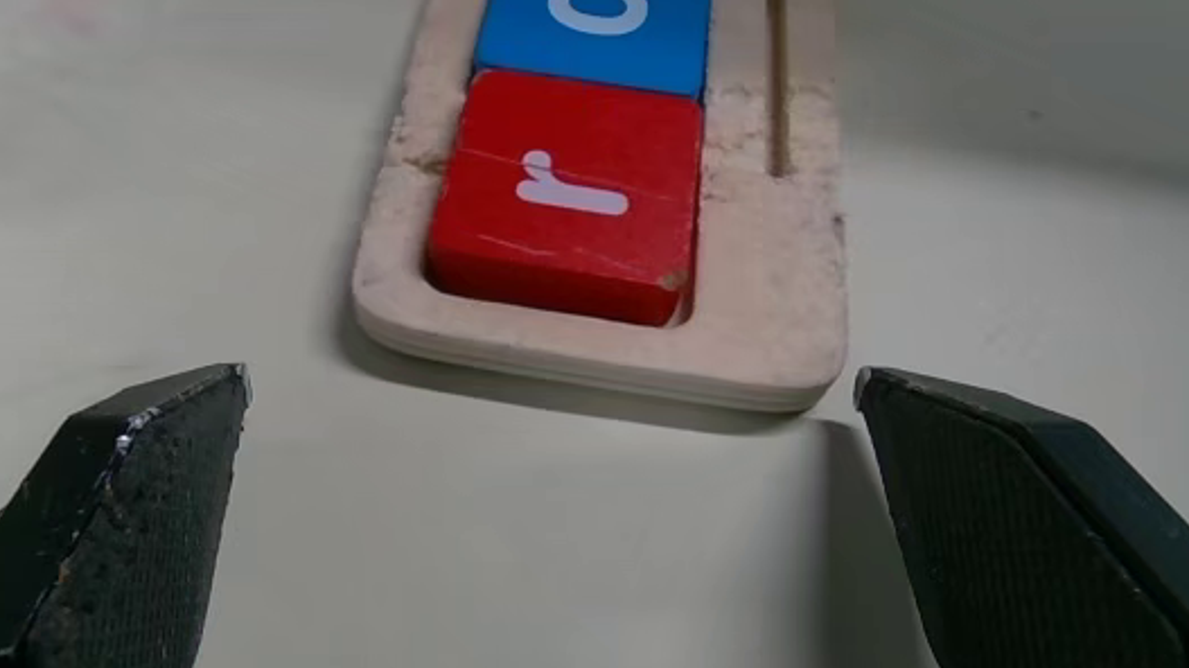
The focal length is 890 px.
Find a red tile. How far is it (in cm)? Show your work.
Pixel: (567, 204)
Edges: (447, 177), (694, 215)
Size in the image = √((694 − 447)² + (215 − 177)²) = 250 px
Physical size ≈ 3.1 cm
Depth = focal length × physical size / size in the image = 890 × 3.1 / 250 = 11.0 cm
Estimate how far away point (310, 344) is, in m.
0.111
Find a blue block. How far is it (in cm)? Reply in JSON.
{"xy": [587, 7], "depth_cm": 12.9}
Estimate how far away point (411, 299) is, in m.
0.108
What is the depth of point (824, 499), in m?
0.103
